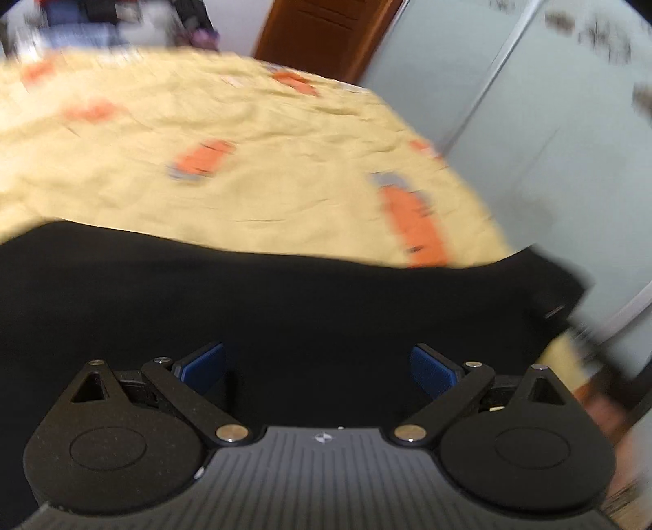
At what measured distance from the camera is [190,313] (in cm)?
17.2

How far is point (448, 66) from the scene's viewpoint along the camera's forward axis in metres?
0.83

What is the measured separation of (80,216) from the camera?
18.5cm

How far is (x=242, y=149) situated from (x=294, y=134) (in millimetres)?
99

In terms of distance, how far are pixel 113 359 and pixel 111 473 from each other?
12.6cm

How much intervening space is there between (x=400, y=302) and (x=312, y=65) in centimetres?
253.0

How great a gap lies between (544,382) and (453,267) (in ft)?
0.83

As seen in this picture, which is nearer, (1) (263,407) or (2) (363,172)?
(1) (263,407)

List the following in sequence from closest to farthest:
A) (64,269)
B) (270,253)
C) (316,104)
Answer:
(64,269), (270,253), (316,104)

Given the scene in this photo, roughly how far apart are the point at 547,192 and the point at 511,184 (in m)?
0.11

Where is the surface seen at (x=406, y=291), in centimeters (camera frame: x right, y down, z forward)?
(7.3, 1.5, 25.9)

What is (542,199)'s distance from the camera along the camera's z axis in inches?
23.97

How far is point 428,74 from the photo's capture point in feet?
3.01

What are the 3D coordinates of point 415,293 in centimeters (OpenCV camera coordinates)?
(8.3, 1.7, 26.1)

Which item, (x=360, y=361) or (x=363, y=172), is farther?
(x=363, y=172)

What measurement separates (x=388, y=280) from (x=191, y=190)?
0.19 m

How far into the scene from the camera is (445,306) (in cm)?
26.2

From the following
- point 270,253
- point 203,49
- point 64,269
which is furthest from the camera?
point 203,49

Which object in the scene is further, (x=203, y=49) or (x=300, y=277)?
(x=203, y=49)

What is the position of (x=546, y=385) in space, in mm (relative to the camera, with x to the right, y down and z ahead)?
(73, 36, 74)

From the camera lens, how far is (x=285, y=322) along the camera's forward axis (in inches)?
7.62

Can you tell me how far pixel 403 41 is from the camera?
40.23 inches

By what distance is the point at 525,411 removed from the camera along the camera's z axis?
6.0cm
